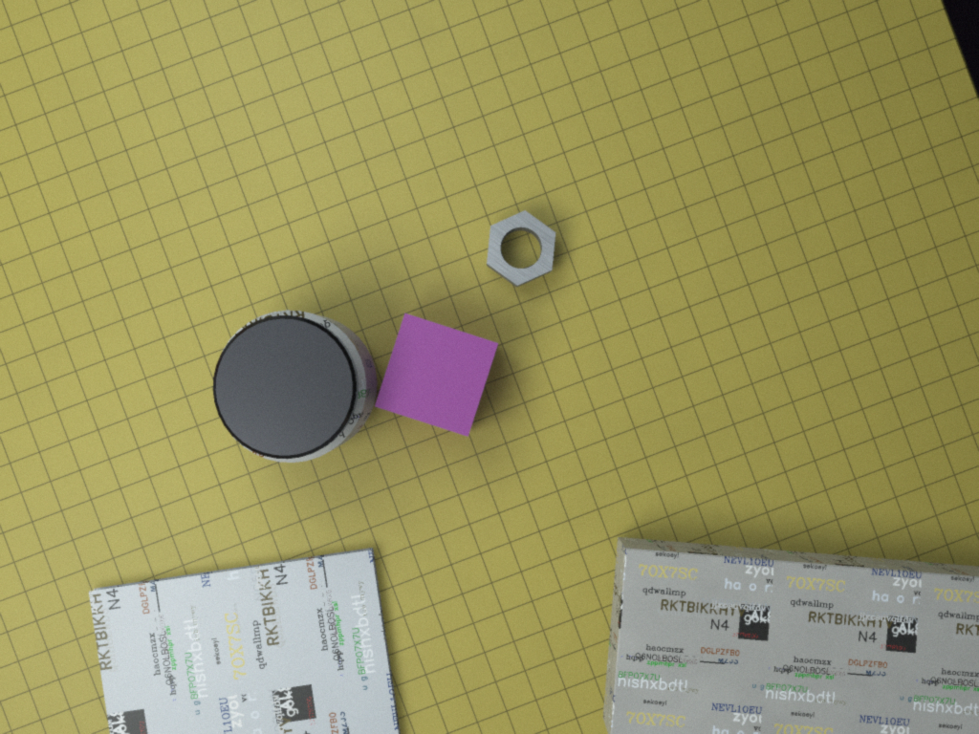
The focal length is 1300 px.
distance from camera to the block @ 436,375, in centimeters? Round it. Leave out the unit.
Answer: 73
Need depth of the nut @ 534,229 from the camera. Use centimeters. Round it. Leave out the unit.
Answer: 76
Length of the straight line joining the block @ 436,375 and the spot at 609,334, in centimeters? Round it. Leave out the unit.
Answer: 12
